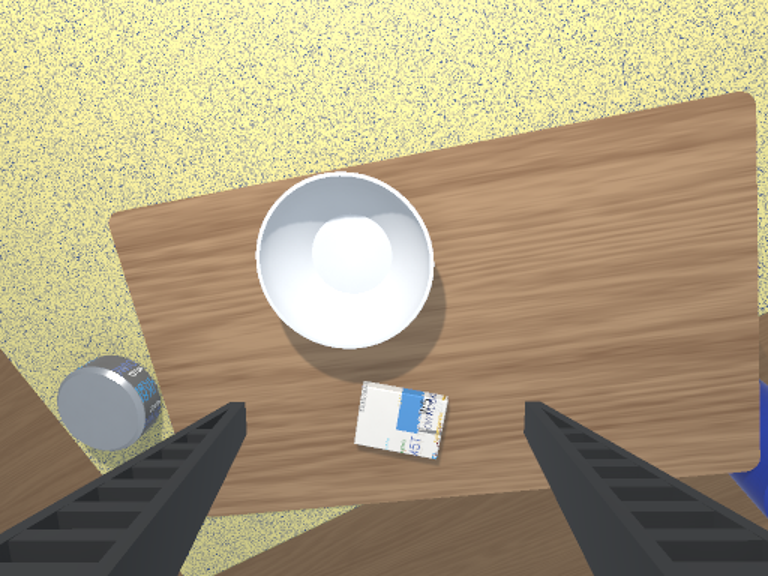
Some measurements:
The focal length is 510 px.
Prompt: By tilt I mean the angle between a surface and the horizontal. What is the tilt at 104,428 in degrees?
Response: 0 deg

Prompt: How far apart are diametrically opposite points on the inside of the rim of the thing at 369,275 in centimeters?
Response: 13.2 centimeters

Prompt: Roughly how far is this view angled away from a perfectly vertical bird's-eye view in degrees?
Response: 17 deg

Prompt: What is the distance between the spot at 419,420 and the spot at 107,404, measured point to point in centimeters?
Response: 28.0 centimeters

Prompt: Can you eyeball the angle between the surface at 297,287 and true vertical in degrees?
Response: 46 deg

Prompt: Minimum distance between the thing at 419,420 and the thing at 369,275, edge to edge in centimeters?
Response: 5.6 centimeters

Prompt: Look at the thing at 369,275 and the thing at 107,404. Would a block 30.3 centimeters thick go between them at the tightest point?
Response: no

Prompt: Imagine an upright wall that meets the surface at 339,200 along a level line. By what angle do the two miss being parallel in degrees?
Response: 48 deg

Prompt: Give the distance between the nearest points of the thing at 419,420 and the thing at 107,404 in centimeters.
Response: 19.0 centimeters

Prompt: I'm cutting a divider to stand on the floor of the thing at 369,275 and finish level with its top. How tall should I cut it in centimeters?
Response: 3.6 centimeters

